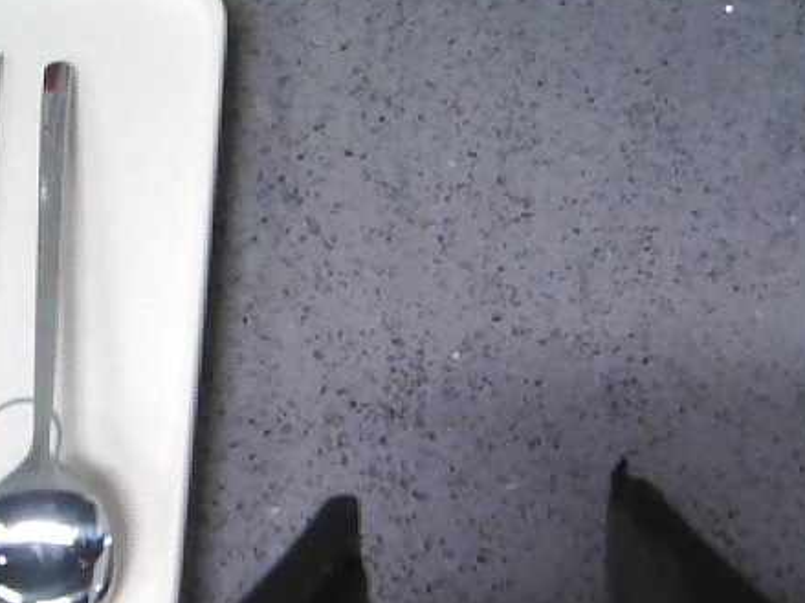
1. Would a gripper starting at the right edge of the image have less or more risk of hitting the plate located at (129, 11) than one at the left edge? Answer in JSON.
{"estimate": "less"}
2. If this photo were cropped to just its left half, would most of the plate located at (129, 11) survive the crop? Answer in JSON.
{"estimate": "yes"}
